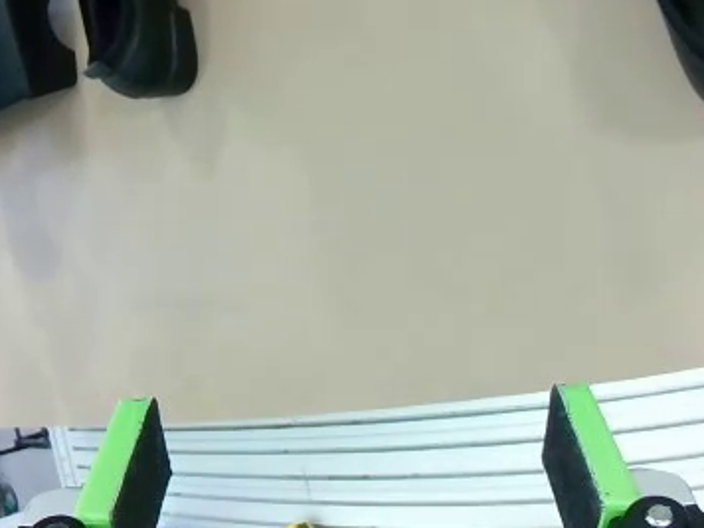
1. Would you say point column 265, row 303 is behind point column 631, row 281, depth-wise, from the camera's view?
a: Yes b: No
a
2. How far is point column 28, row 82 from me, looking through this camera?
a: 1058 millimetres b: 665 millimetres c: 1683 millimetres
b
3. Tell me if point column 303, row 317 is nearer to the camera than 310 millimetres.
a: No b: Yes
a
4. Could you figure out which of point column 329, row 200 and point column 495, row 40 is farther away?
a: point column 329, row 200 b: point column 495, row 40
a
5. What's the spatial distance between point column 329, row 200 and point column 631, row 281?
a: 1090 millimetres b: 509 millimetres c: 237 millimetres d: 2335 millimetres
c
